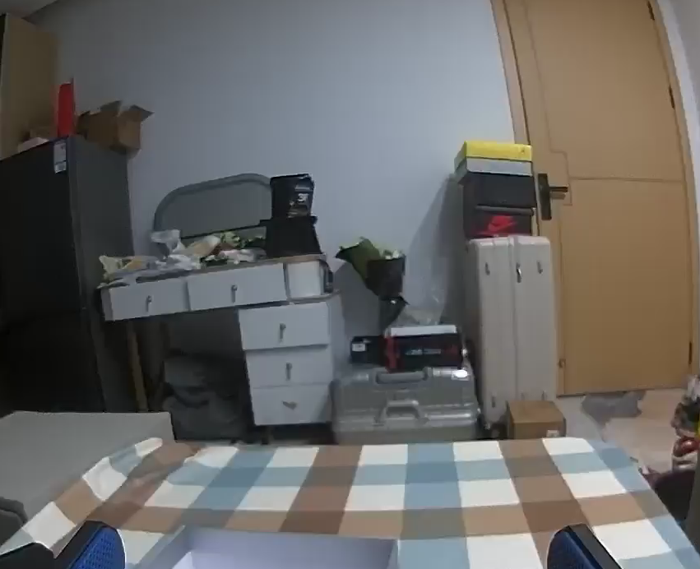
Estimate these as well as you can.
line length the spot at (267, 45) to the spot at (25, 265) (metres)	1.5
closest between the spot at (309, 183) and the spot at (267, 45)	spot at (309, 183)
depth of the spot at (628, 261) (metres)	2.1
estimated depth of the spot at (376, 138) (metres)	2.3
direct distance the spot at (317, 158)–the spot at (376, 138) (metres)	0.3
